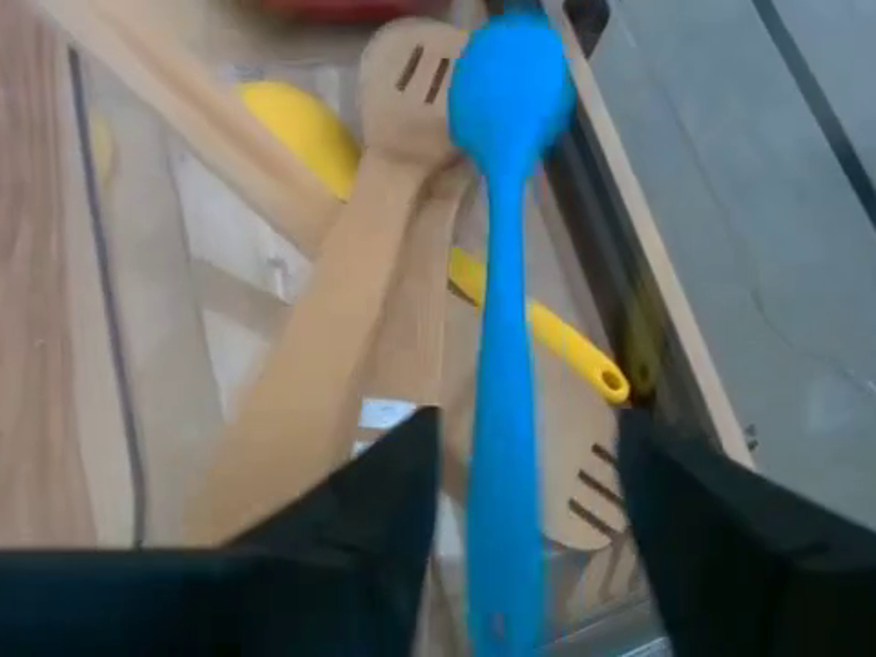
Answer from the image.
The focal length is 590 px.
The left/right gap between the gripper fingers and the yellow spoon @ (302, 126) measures 8.4 centimeters to the left.
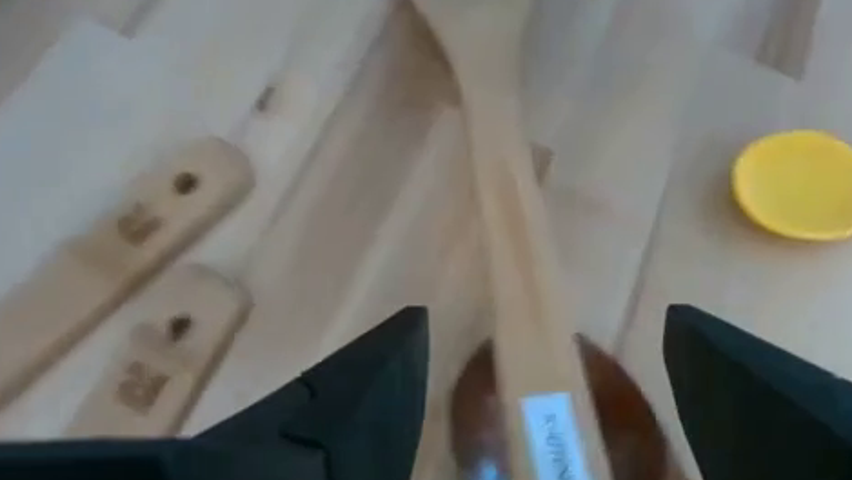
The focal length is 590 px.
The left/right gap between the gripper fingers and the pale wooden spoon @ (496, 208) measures 1.1 centimeters to the left.
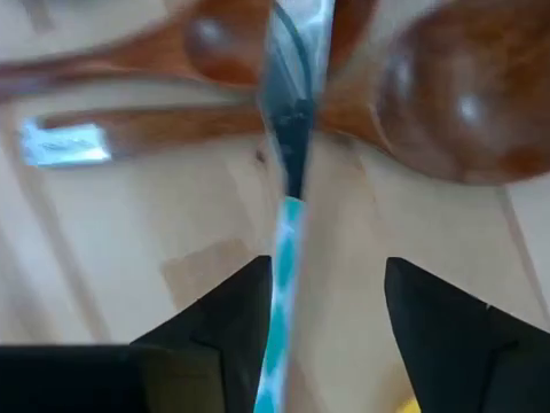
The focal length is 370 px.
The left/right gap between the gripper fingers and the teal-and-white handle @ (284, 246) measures 1.4 centimeters to the left.
